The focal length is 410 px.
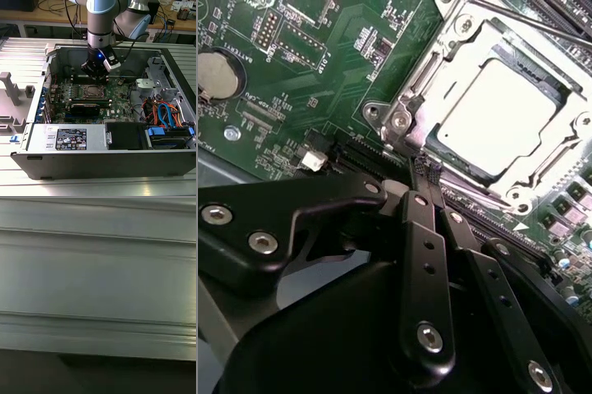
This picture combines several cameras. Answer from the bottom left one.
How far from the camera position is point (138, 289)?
216 mm

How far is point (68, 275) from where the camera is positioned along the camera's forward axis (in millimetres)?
210

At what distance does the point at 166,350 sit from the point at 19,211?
0.11 meters

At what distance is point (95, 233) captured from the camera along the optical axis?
0.21 meters

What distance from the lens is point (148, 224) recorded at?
209mm

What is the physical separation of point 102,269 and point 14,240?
47 millimetres

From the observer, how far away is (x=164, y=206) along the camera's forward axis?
0.21 metres

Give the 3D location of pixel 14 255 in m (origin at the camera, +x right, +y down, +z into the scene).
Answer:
(-0.043, -0.021, 0.205)

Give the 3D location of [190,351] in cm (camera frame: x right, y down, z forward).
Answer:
(5.1, 3.1, 23.2)

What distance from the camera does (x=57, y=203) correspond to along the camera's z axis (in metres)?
0.20

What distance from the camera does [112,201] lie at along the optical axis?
205 millimetres

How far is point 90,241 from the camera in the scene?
0.21 metres

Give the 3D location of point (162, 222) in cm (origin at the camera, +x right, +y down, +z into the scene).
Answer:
(3.2, -3.6, 21.0)

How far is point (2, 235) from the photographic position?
0.663 ft
